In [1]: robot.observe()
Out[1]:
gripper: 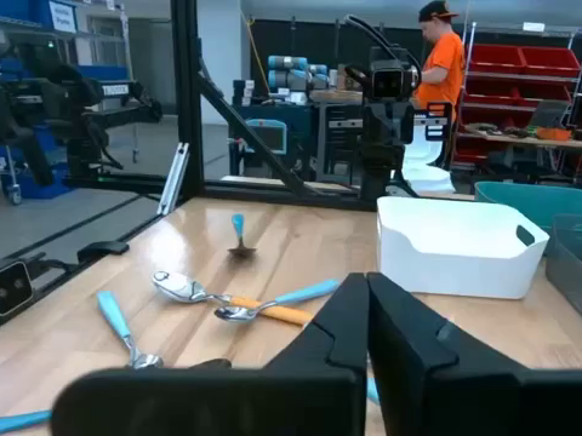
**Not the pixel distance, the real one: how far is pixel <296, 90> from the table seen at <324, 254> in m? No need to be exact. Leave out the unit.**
2.5

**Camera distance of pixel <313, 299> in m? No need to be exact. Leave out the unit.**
0.4

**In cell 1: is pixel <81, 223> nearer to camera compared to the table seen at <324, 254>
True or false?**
False.

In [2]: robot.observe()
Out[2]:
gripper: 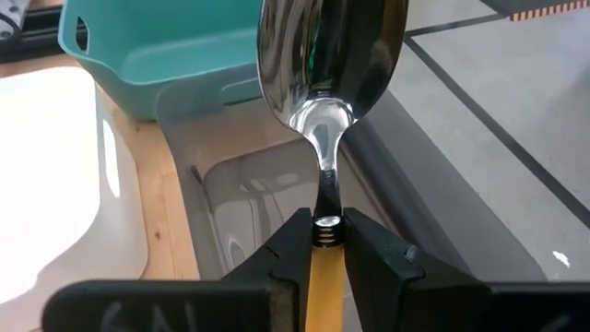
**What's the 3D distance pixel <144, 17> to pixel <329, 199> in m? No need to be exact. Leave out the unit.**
0.3

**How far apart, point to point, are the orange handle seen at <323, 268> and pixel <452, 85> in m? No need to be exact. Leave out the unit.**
1.8

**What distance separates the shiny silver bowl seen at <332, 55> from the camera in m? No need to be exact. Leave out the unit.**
0.1

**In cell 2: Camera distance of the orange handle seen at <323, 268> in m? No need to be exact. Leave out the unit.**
0.1

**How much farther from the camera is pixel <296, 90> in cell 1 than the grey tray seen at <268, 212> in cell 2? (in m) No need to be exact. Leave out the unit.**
2.6

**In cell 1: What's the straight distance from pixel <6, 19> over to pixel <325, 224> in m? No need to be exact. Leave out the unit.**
4.0

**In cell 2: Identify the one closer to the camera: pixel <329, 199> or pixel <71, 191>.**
pixel <329, 199>

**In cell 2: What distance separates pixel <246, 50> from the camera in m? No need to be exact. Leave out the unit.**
0.3

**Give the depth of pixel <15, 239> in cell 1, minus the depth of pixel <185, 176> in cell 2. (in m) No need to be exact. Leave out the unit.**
2.7

